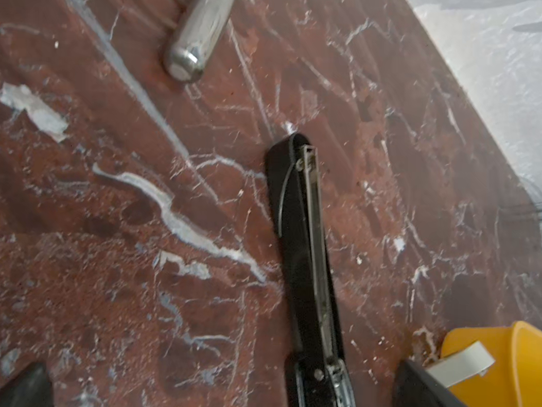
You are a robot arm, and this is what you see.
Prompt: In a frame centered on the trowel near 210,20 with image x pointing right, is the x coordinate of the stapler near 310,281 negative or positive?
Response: Positive

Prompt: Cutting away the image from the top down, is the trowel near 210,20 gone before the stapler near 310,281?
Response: Yes

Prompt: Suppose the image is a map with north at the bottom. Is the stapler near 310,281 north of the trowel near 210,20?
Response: Yes

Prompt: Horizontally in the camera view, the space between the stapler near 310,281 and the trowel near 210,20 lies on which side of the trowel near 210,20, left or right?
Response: Right

